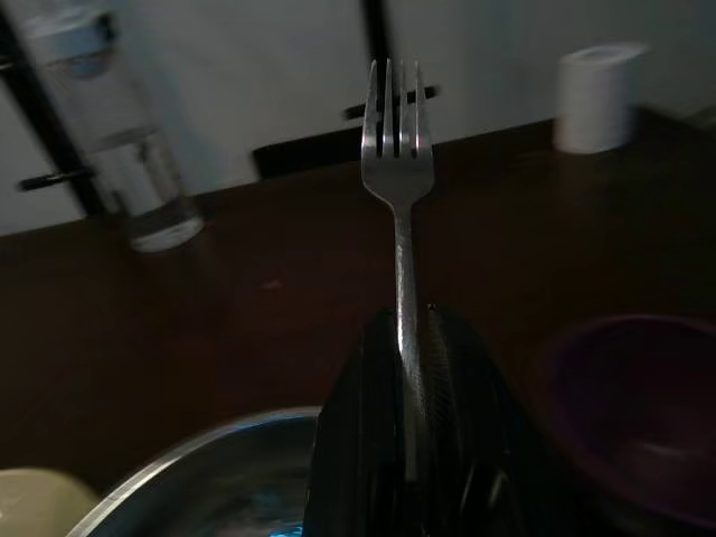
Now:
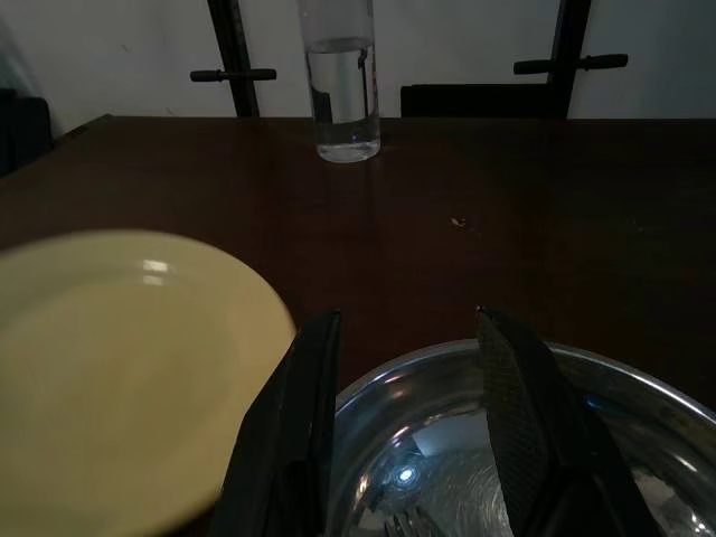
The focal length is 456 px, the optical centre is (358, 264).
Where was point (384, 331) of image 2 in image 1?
[200, 401]
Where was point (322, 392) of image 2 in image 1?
on the gripper
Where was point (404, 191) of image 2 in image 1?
[224, 261]
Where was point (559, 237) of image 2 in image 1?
[359, 270]
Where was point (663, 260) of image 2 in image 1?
[440, 267]
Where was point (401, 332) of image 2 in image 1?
[216, 397]
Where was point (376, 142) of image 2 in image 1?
[193, 222]
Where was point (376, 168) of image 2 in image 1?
[199, 246]
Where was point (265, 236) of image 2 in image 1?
[83, 340]
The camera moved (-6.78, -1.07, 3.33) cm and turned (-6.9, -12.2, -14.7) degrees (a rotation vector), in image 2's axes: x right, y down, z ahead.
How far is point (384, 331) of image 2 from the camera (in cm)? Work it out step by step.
In image 1: (200, 401)
Lens distortion: small
Corrected for the turn = (200, 401) rotated by (6.9, 12.2, 14.7) degrees = (284, 309)
Shift in x = 284 - 384 = -100 px
Pixels from centre = 284 - 358 = -74 px
Depth = (focal length · move right - pixels from centre · move ahead) / shift = (456 · (-6.78) - (-74) · 3.33) / (-100) = (-3091.68 - (-246.42)) / (-100) = -2845.26 / (-100) = 28.5 cm
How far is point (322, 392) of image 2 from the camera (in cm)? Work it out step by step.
In image 1: it moves with the camera, so can't triangulate
Depth by eye ≈ 7.6 cm
